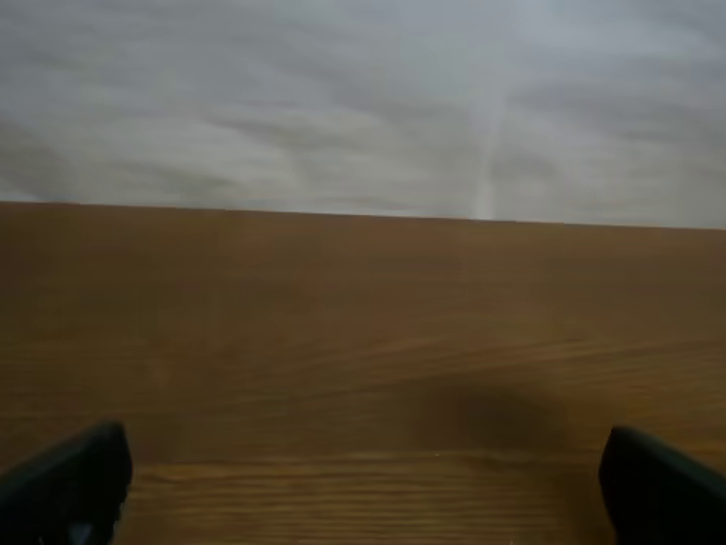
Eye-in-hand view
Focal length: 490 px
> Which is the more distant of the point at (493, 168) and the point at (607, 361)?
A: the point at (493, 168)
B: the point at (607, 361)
A
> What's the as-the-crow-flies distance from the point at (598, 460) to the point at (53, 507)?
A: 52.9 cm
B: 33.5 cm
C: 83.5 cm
B
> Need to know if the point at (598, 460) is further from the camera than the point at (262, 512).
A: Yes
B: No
A
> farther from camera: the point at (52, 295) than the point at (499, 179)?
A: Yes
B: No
B
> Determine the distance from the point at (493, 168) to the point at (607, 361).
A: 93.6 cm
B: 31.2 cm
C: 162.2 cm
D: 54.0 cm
B
